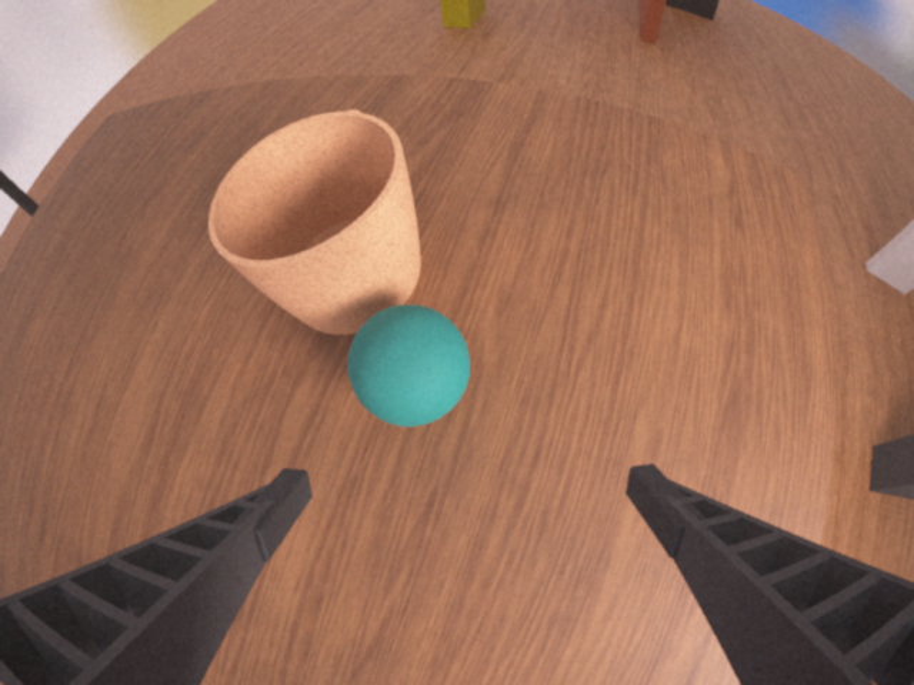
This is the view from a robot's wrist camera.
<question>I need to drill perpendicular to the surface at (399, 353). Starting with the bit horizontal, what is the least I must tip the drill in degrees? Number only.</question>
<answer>81</answer>
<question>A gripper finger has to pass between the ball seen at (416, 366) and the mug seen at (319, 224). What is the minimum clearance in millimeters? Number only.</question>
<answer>11</answer>
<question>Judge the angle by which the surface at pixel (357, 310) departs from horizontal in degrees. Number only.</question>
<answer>85</answer>
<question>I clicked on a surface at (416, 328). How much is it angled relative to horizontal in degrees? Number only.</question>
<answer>23</answer>
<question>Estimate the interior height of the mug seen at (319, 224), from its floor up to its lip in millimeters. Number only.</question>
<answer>82</answer>
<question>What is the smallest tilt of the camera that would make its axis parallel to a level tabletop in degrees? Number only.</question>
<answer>68</answer>
